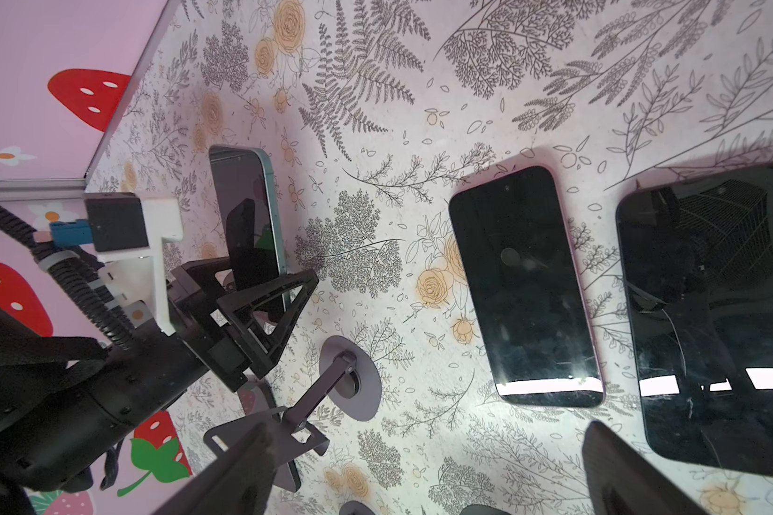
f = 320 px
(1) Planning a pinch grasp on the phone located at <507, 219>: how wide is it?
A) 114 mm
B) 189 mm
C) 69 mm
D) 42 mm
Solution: C) 69 mm
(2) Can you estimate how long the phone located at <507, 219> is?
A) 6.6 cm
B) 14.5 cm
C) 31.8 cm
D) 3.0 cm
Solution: B) 14.5 cm
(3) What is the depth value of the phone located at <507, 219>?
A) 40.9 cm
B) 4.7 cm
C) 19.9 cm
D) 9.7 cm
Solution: C) 19.9 cm
